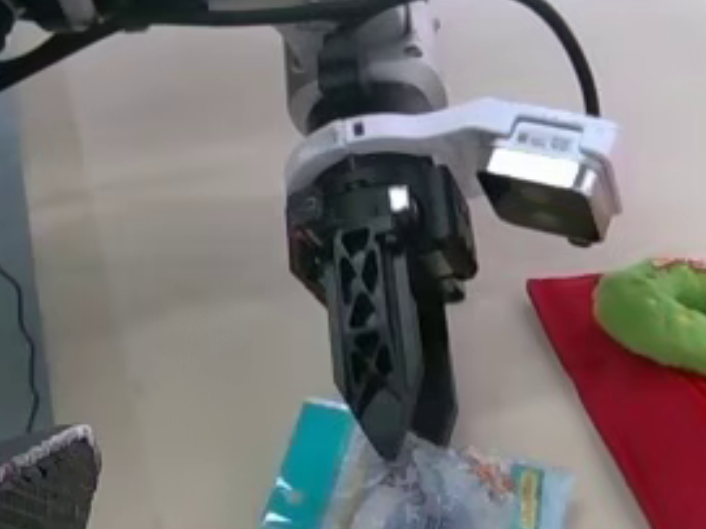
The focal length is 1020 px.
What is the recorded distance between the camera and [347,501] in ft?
1.101

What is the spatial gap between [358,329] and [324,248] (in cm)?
3.7

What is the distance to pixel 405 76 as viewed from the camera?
39.1cm

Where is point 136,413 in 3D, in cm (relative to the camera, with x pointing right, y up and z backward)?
(-8.2, -5.6, -37.9)

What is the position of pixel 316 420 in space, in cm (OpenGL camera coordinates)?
(-1.3, -5.5, -35.8)

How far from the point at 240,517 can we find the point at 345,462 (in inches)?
1.59

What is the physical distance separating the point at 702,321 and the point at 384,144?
137mm

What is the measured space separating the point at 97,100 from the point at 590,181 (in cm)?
30.7

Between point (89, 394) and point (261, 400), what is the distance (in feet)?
0.217

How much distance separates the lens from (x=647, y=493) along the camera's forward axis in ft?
1.141

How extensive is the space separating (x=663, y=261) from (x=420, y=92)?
0.117m

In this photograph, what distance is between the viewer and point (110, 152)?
51.7 cm

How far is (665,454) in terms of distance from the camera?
359mm

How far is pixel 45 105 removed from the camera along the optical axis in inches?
21.58

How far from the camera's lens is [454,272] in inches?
14.31

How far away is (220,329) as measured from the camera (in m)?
0.418

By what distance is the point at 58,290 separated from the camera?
43.6cm

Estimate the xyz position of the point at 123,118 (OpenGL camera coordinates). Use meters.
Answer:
(-0.120, 0.075, -0.542)
